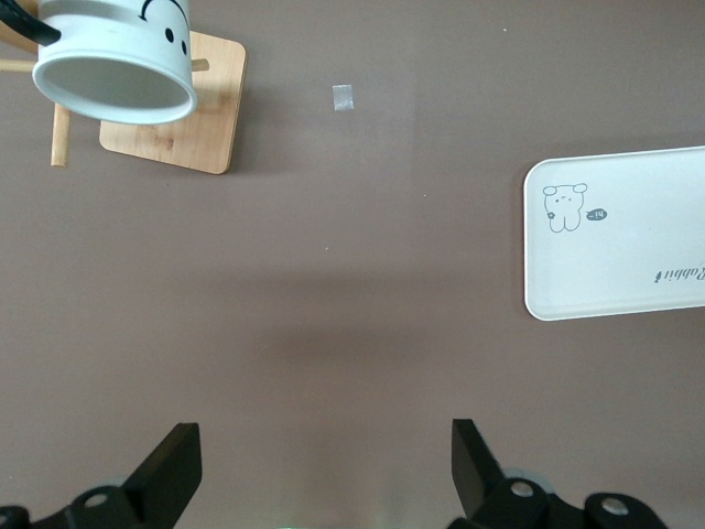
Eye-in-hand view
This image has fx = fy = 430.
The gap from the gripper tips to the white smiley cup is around 293 mm.
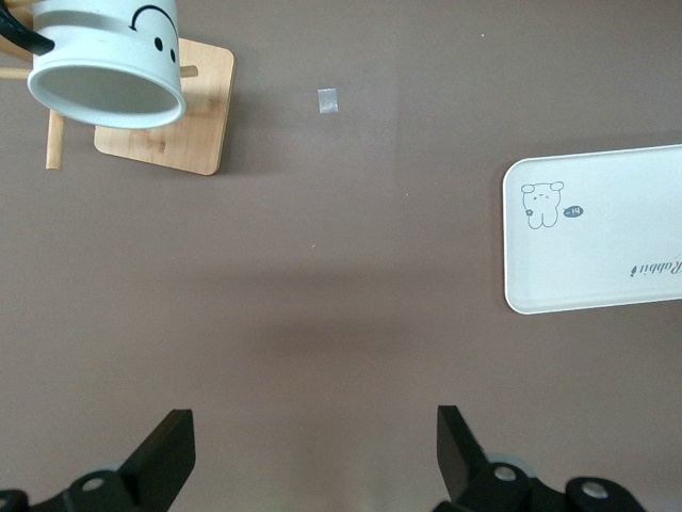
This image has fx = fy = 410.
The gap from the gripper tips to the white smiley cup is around 247 mm.
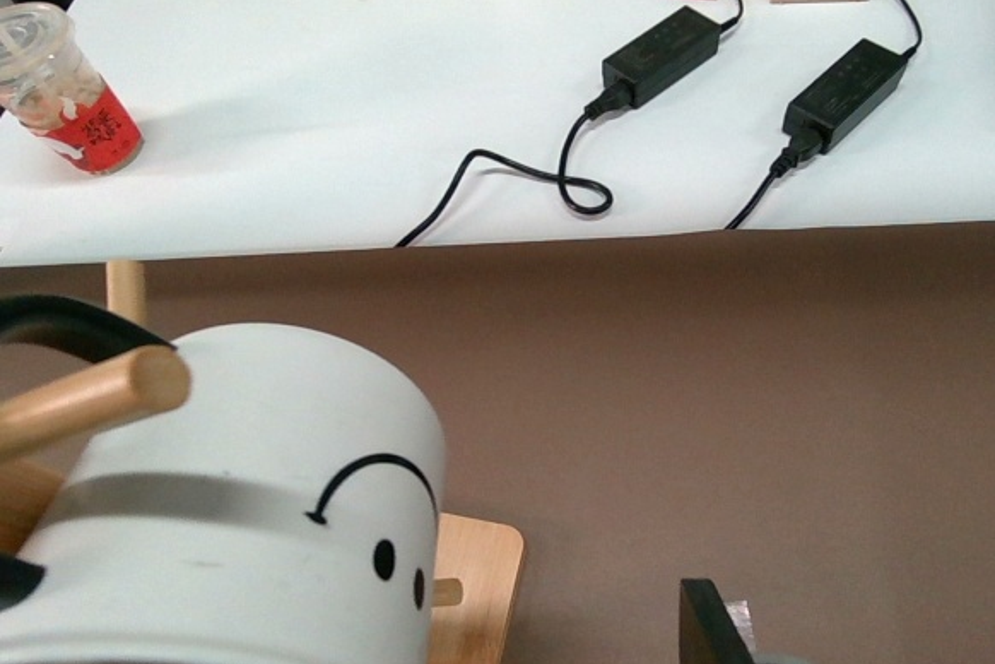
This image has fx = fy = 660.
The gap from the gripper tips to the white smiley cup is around 68 mm.
